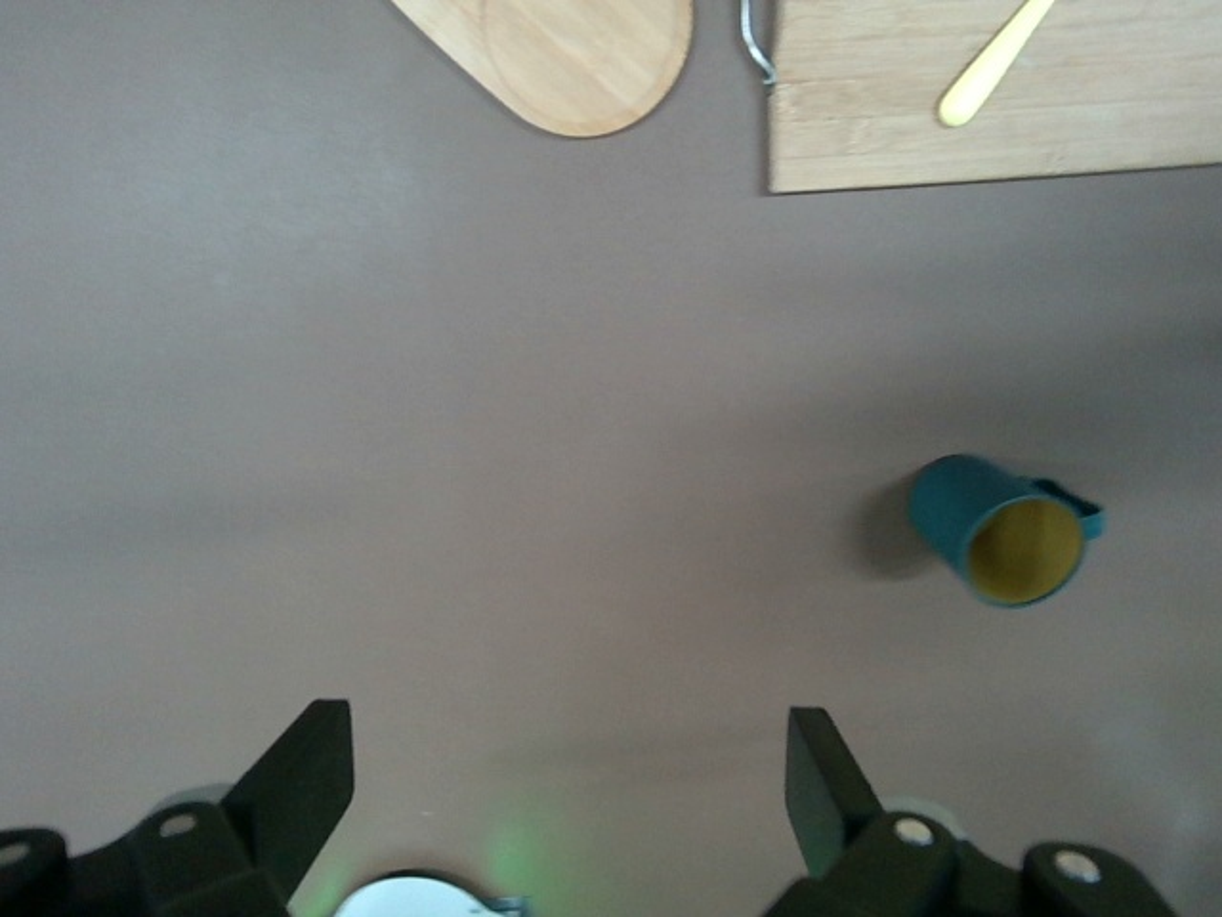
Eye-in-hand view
Q1. How wide does the cup measure?
1. 0.9 cm 2. 1.8 cm 3. 3.8 cm 4. 8.0 cm
A1. 4

Q2. How far would I have to move to get from the cup at column 1012, row 533 to the wooden cutting board at column 1114, row 86 in a straight line?
1. 19.2 cm 2. 30.1 cm
A2. 2

Q3. What is the depth value of the cup?
1. 15.9 cm 2. 53.6 cm 3. 8.7 cm 4. 29.2 cm
A3. 2

Q4. Can you tell how far the wooden cutting board at column 1114, row 86 is from the camera?
1. 88.6 cm 2. 167.3 cm 3. 46.9 cm
A4. 3

